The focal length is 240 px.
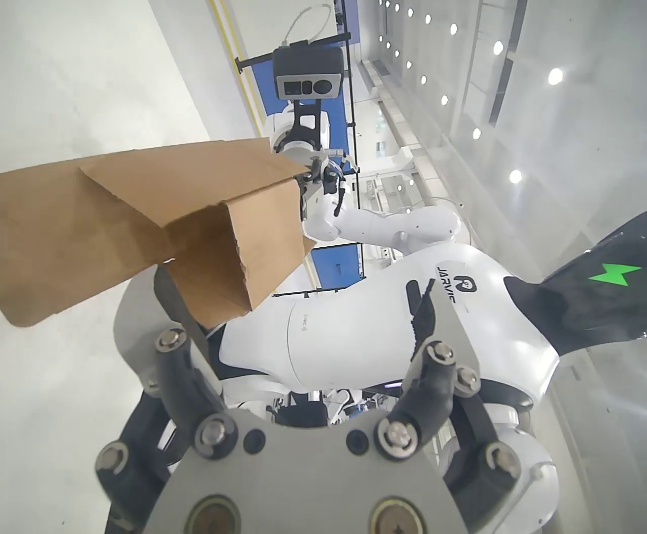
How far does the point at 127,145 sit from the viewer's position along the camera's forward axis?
0.386m

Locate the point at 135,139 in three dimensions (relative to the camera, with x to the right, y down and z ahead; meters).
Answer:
(-0.302, -0.231, 0.403)

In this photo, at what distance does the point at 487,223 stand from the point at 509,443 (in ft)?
18.505

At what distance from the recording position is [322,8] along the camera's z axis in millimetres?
2089

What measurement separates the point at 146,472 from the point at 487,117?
20.497 feet

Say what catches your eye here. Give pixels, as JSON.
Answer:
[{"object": "carton", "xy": [126, 213]}]

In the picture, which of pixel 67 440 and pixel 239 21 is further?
pixel 239 21

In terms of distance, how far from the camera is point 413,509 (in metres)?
0.046

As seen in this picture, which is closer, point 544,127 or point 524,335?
point 524,335

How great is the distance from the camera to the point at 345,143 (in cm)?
312.3

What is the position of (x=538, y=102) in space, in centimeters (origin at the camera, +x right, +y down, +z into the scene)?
(355.8, -262.9, 339.8)

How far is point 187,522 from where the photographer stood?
45 millimetres

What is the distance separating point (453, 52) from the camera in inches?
181.29

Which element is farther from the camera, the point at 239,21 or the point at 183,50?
the point at 239,21

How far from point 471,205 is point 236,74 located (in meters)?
5.004

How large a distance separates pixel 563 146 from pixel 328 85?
196.80 inches

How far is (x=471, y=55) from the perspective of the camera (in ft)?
13.892

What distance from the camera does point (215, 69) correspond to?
2.066 m
